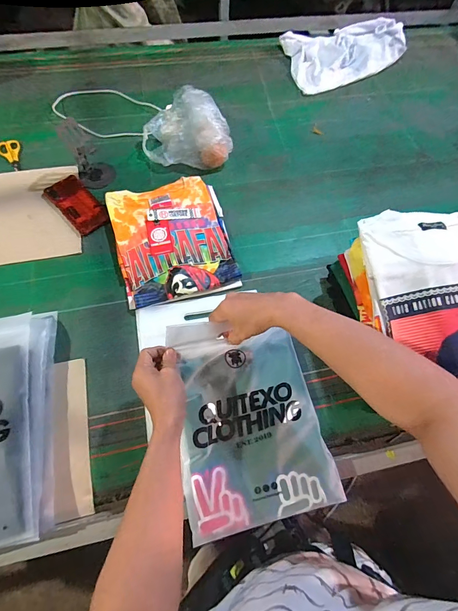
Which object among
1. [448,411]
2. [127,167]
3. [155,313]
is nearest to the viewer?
[448,411]

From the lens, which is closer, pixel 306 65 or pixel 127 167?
pixel 127 167

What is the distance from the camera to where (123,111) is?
87.5 centimetres

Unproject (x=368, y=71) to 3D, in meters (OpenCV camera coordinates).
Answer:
(0.426, -0.714, 0.994)

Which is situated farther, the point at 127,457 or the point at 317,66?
the point at 317,66

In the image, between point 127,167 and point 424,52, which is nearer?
point 127,167

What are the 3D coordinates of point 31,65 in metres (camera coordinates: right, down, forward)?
(-0.590, -0.717, 0.974)

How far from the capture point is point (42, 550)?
50.5 centimetres

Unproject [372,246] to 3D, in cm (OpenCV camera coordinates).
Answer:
(23.1, -9.4, 52.4)

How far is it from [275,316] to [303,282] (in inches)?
10.23

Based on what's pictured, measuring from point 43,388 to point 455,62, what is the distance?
1.55 m

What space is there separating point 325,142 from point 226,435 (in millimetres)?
783

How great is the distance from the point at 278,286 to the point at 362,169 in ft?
1.30

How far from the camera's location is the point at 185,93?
788 millimetres

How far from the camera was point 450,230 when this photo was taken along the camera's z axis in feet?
1.74

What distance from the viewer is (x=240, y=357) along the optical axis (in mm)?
573

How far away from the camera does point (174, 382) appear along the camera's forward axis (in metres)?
0.47

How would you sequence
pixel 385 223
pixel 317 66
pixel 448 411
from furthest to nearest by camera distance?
1. pixel 317 66
2. pixel 385 223
3. pixel 448 411

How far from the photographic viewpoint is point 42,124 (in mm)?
915

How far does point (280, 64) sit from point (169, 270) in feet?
2.64

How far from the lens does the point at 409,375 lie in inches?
13.91

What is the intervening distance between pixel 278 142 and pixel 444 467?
2.649ft

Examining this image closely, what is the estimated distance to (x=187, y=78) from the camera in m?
1.01
